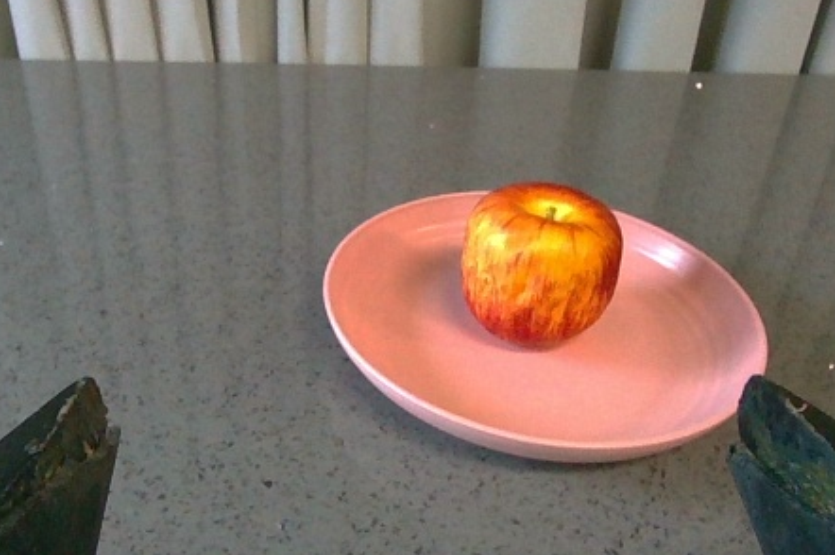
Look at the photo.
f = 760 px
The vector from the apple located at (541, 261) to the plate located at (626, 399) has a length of 3 inches.
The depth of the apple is 12 inches.
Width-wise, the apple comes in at 3 inches.
